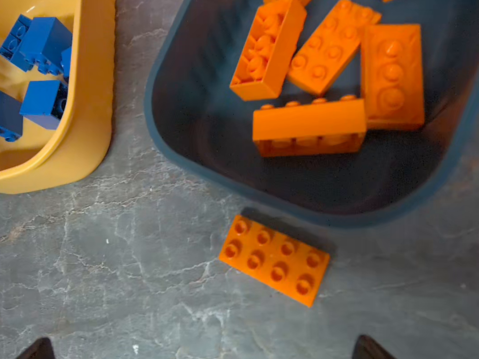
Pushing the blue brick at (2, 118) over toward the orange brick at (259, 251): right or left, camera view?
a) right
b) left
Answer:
a
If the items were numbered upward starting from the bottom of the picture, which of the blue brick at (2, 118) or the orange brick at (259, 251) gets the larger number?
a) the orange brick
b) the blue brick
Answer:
b
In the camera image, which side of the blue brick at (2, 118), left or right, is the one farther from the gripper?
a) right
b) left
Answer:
b
